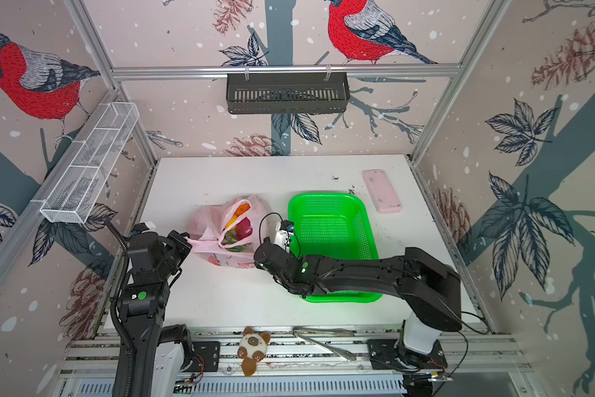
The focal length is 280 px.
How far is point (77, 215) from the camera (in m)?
0.64
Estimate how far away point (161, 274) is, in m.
0.60
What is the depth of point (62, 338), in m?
0.74
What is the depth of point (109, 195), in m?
0.98
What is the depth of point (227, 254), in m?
0.80
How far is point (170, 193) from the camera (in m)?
1.13
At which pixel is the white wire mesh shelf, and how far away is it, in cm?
(83, 172), 77.9 cm
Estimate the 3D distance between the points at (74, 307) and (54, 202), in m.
0.33
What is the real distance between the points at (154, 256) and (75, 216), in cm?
23.6
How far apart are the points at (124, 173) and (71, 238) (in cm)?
34.8
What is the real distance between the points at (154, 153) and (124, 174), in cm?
21.1
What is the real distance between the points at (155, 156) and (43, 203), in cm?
65.9
